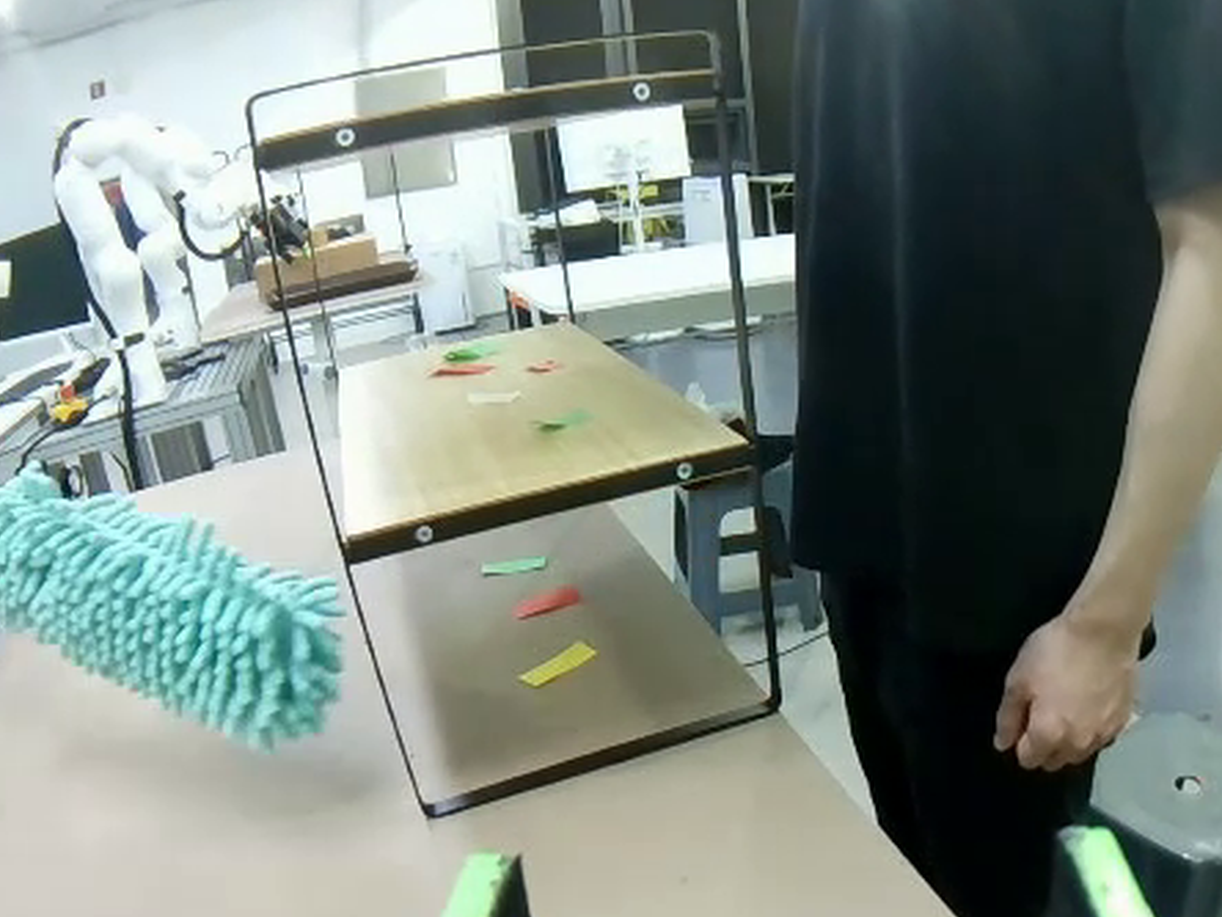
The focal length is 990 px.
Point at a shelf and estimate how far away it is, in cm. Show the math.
Pixel: (521, 433)
Opposite edges: (340, 467), (666, 388)
Span in pixels = √((666 − 340)² + (467 − 388)²) = 335 px
Real span ≈ 20.2 cm
Depth = focal length × real span ÷ span in pixels = 990 × 20.2 ÷ 335 = 59.7 cm
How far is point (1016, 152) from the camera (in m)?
0.495
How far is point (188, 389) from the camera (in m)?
2.226
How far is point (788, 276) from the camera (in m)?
2.012
